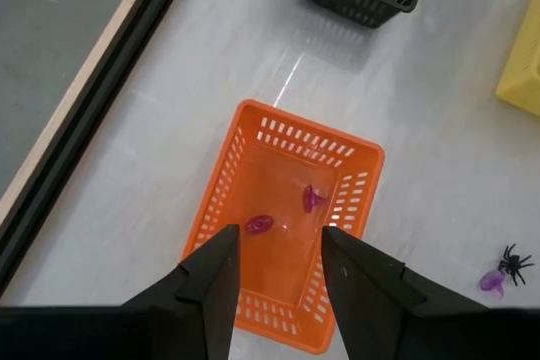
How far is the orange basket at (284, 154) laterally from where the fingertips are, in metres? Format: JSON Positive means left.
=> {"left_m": -0.017}
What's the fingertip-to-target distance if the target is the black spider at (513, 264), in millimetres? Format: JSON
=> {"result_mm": 288}
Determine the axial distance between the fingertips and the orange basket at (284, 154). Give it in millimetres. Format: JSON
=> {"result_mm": 181}
